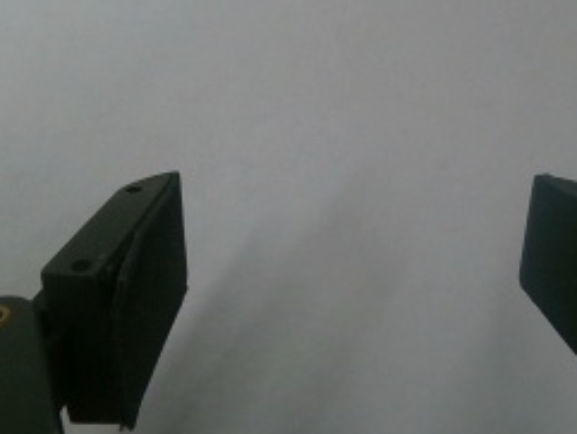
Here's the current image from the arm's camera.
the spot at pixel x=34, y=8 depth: 16.5 cm
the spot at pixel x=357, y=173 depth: 15.5 cm
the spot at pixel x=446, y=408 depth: 12.9 cm
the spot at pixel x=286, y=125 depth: 15.9 cm
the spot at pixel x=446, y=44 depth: 18.1 cm
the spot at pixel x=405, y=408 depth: 12.8 cm
